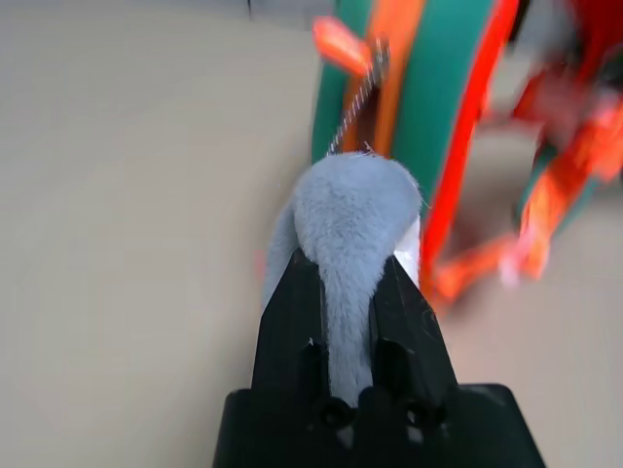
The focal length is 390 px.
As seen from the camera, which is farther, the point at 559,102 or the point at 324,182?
the point at 559,102

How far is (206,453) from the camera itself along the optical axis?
22.7cm

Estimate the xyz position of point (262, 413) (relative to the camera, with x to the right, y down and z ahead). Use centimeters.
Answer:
(-0.8, 3.0, 6.4)

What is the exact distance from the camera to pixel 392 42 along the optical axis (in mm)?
194

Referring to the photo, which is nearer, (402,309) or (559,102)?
(402,309)

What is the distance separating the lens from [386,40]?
0.195 m

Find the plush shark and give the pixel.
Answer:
(355,200)

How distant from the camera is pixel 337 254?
114 millimetres

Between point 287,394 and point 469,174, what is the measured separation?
0.431 meters

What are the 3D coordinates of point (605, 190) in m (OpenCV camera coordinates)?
(0.332, -0.050, 0.432)

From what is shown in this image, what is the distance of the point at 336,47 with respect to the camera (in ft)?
0.648

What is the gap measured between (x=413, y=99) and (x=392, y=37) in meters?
0.033

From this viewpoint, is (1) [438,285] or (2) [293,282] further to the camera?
(1) [438,285]

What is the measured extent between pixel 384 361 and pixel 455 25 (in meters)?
0.160

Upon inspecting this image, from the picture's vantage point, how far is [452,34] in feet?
0.580

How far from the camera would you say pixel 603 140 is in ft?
0.717

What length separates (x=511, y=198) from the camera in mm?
416

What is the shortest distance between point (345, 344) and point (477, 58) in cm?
14.5
